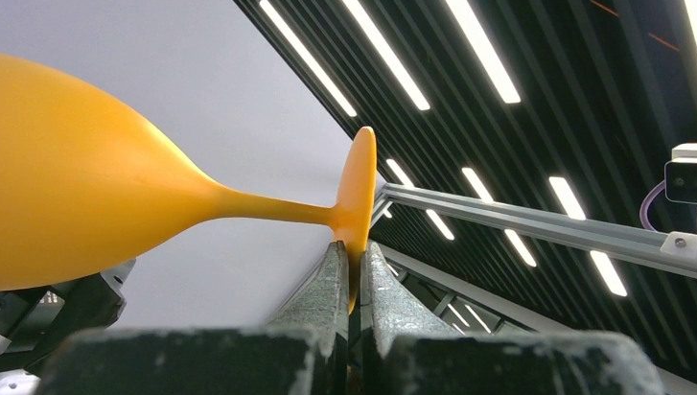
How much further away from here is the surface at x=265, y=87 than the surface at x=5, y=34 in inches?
6.9 inches behind.

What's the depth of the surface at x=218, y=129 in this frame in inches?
It's about 30.4 inches away.

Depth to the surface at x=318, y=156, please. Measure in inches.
Roughly 34.1 inches.

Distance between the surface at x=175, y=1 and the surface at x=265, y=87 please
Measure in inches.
Around 8.0 inches, point to point.

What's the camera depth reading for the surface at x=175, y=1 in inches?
About 28.1 inches.

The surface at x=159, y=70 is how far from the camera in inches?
Depth: 28.3 inches.

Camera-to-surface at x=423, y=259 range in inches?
I'd say 215.3 inches.

